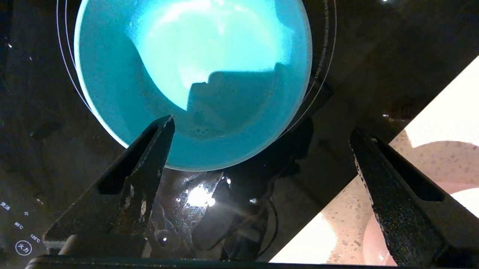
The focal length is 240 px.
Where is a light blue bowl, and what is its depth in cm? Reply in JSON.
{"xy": [202, 61], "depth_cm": 16.0}
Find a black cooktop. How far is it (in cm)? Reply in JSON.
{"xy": [394, 46], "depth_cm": 17.1}
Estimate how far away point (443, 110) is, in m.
0.18
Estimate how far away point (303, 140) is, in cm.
17.9
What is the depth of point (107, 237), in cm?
5.9
